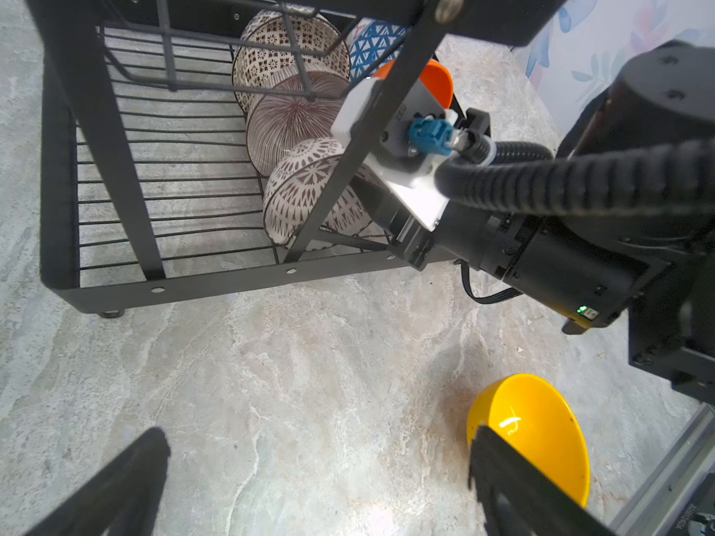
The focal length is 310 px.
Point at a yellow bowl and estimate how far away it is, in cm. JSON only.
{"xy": [533, 422], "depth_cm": 30.8}
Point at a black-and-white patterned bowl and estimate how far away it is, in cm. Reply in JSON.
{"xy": [305, 191], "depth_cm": 23.9}
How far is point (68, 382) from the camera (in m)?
0.22
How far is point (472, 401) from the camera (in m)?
0.33
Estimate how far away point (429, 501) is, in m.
0.28
